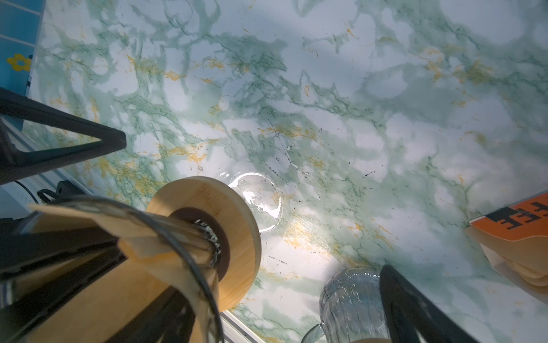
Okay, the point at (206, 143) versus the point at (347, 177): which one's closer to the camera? The point at (347, 177).
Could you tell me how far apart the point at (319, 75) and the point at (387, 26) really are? 8.1 cm.
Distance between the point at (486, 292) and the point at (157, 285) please 31.8 cm.
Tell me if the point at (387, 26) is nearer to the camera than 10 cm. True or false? False.
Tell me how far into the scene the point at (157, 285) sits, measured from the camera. 10.6 cm.
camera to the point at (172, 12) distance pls 25.7 cm.
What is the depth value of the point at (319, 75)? 22.3 cm.
